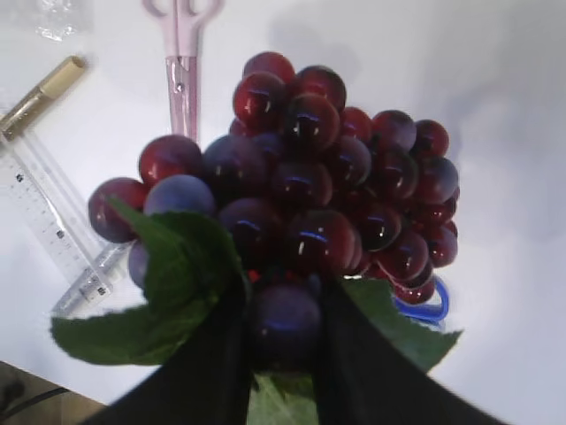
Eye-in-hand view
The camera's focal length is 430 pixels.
### How far is pixel x=253, y=323 from me, looking through this camera? Report lengths in metres.
Approximately 0.088m.

### What distance is there between the dark red grape at x=300, y=177 and pixel x=487, y=214? Report lengths in metres.
Approximately 0.167m.

### From the camera, how far is the dark red grape at x=300, y=177? Report lengths in metres.
Approximately 0.114m.

